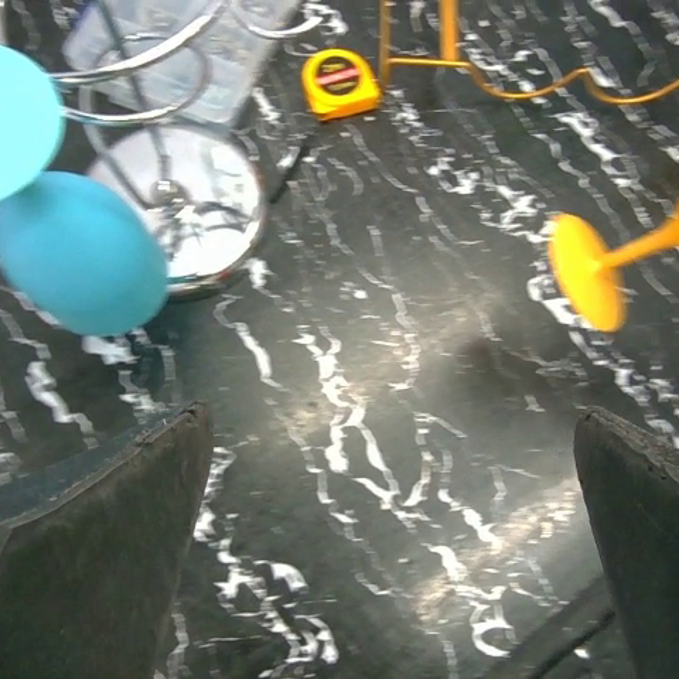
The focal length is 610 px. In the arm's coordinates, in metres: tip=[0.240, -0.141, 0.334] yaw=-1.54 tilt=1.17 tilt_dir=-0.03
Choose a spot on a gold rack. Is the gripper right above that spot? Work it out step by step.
Gold rack: at (447, 60)
Spot straight below the gripper: (329, 488)
Offset right in the image ≈ 0.082 m
Offset up in the image ≈ 0.341 m
Image right, in the arm's axes = (cos(yaw), sin(yaw)) = (cos(-1.54), sin(-1.54)) = (0.031, -1.000)
Image up, in the arm's axes = (-sin(yaw), cos(yaw)) = (1.000, 0.031)
Move = offset right × image right + offset up × image up = 0.082 × (0.031, -1.000) + 0.341 × (1.000, 0.031) = (0.344, -0.071) m
New position = tip + move = (0.240, -0.141) + (0.344, -0.071) = (0.584, -0.212) m
Length of the move = √(0.344² + (-0.071)²) = 0.351 m
Lined up (within 0.02 m)? 0.351 ≥ 0.02, so no
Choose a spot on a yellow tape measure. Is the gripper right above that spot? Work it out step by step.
Yellow tape measure: at (343, 92)
Spot straight below the gripper: (329, 488)
Offset right in the image ≈ -0.002 m
Offset up in the image ≈ 0.325 m
Image right, in the arm's axes = (cos(yaw), sin(yaw)) = (cos(-1.54), sin(-1.54)) = (0.031, -1.000)
Image up, in the arm's axes = (-sin(yaw), cos(yaw)) = (1.000, 0.031)
Move = offset right × image right + offset up × image up = -0.002 × (0.031, -1.000) + 0.325 × (1.000, 0.031) = (0.325, 0.012) m
New position = tip + move = (0.240, -0.141) + (0.325, 0.012) = (0.565, -0.129) m
Length of the move = √(0.325² + 0.012²) = 0.325 m
Lined up (within 0.02 m)? 0.325 ≥ 0.02, so no
